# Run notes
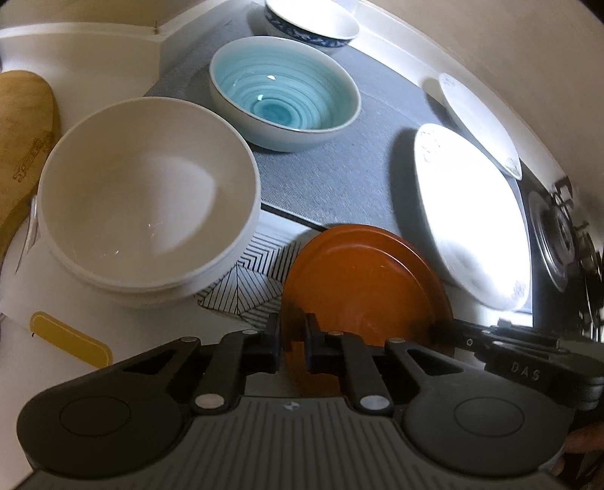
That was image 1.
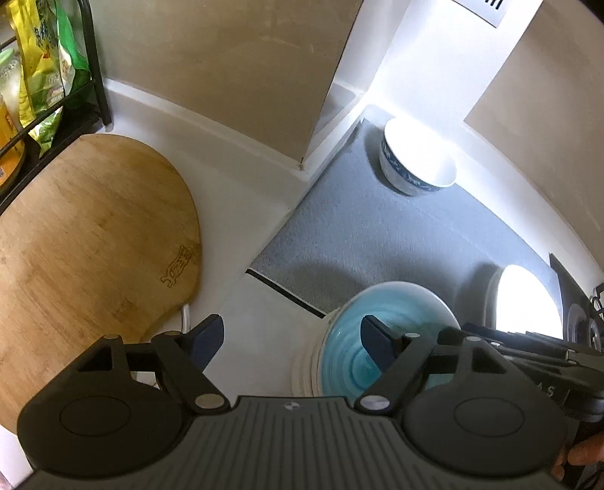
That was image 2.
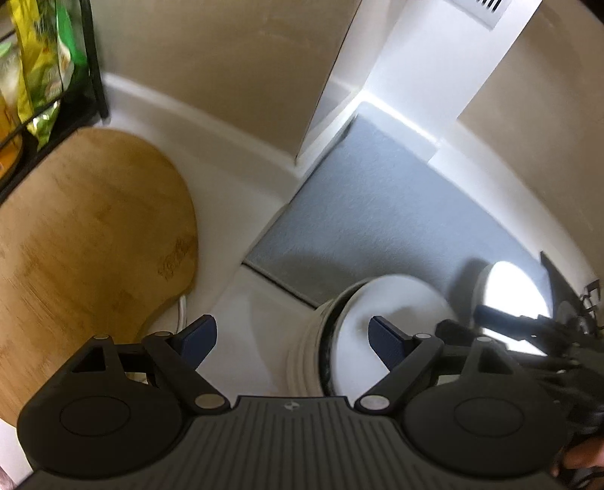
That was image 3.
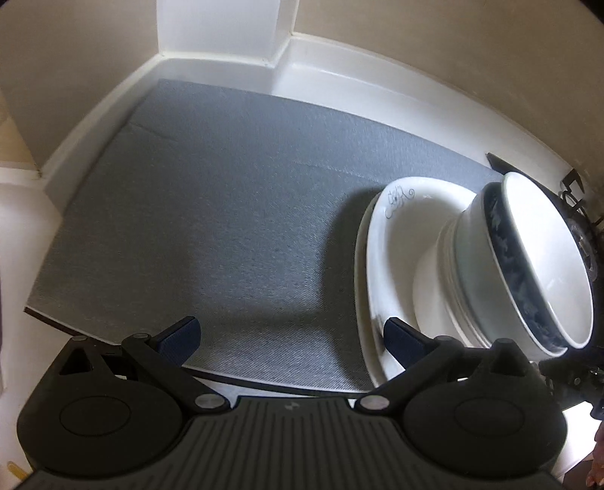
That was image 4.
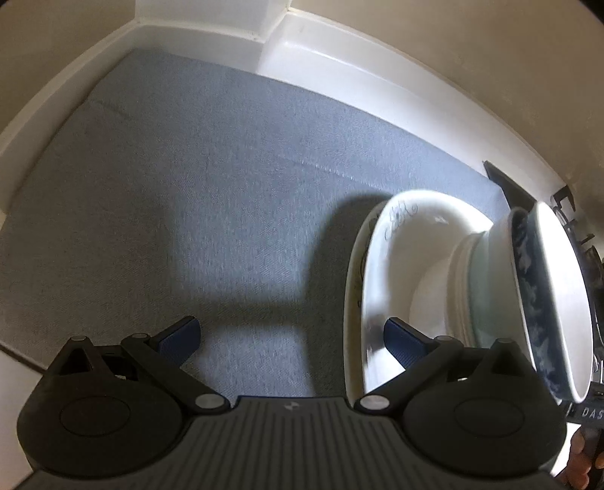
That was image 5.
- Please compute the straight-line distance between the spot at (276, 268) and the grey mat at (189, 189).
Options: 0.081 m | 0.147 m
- 0.081 m
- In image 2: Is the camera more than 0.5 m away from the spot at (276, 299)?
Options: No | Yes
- No
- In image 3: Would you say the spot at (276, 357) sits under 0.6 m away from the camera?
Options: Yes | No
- Yes
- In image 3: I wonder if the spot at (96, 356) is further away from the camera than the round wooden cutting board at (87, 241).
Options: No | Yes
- No
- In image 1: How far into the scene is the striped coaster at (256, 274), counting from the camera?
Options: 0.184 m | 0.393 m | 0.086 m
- 0.184 m
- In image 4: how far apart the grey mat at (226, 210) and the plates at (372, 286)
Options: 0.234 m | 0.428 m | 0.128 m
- 0.128 m
